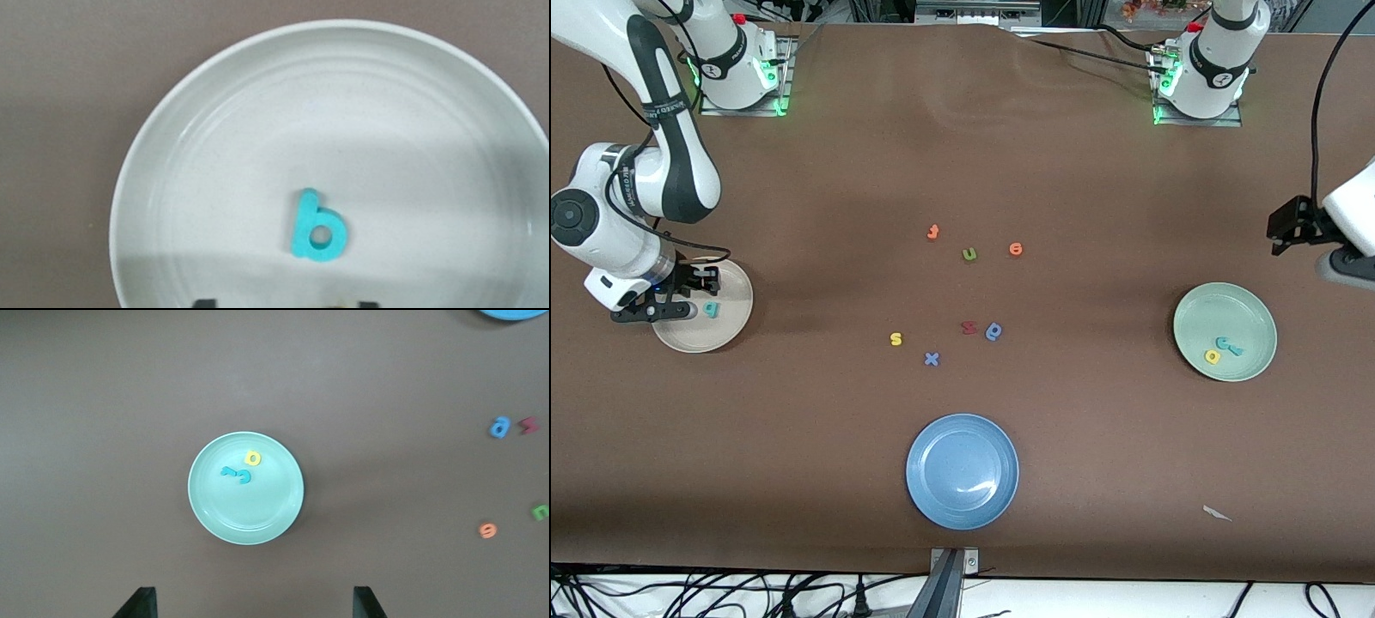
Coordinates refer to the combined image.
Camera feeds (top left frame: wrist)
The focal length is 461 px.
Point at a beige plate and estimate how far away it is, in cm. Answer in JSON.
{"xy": [412, 136], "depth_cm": 20.8}
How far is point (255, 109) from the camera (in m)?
0.203
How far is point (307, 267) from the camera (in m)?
0.221
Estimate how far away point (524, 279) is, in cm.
21.1
